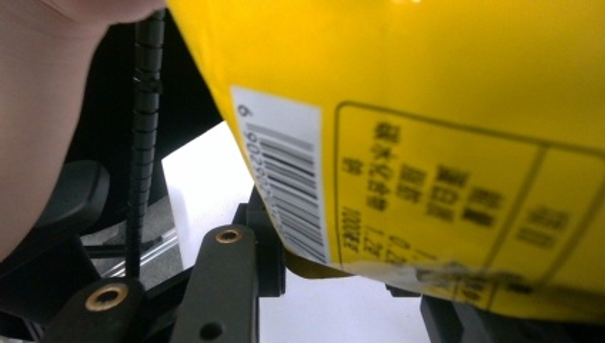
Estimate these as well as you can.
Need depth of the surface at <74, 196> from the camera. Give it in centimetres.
Estimated at 25.3 cm.
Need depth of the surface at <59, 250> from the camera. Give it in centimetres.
Estimated at 26.9 cm.
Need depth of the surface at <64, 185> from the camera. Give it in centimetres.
Estimated at 26.8 cm.
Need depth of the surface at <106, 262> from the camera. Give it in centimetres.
Estimated at 122.3 cm.
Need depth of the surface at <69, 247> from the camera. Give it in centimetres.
Estimated at 27.7 cm.
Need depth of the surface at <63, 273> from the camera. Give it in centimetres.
Estimated at 28.1 cm.
